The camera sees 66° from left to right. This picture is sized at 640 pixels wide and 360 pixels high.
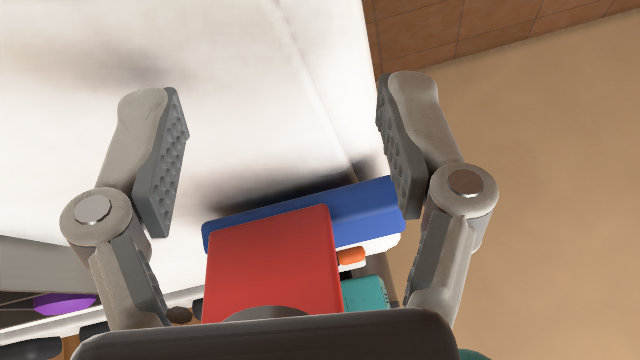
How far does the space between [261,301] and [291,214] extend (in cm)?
4.6

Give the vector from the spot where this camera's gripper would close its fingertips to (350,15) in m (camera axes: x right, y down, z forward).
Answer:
(0.018, -0.032, 0.018)

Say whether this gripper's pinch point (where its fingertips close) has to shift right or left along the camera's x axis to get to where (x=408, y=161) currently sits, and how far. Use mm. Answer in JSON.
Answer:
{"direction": "right", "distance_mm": 27}

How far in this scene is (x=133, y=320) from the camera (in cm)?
8.0

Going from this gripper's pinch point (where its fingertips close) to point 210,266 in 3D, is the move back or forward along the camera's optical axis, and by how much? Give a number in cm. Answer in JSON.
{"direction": "forward", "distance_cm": 10.6}

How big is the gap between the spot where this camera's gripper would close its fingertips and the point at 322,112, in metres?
0.06

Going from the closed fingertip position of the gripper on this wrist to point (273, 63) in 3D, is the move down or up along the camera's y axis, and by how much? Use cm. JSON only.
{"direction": "up", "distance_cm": 1.8}

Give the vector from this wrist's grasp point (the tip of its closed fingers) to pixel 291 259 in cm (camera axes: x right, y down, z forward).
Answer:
(-0.3, 4.8, 9.6)

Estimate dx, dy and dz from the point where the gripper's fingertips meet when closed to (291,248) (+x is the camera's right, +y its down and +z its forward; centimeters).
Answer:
(-0.3, 4.4, 10.0)

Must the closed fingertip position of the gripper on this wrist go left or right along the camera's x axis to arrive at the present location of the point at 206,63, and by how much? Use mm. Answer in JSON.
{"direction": "left", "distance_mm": 20}

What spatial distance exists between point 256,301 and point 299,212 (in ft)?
0.16

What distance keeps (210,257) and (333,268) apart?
0.197 ft

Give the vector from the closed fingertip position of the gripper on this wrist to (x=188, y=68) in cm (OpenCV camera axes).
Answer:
(-2.4, -1.5, 0.8)

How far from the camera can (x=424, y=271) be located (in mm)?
82

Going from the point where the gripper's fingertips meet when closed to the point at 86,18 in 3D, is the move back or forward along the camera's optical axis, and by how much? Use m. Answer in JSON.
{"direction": "back", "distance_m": 0.018}

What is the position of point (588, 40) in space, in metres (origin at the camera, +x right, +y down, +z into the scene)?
(1.071, -0.556, 1.981)

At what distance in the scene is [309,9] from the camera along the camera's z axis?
0.397 ft

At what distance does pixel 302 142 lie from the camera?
7.66 inches

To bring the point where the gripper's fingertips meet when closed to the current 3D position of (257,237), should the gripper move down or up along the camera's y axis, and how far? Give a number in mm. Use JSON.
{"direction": "down", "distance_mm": 40}

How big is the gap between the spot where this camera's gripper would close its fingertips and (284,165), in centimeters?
9.8
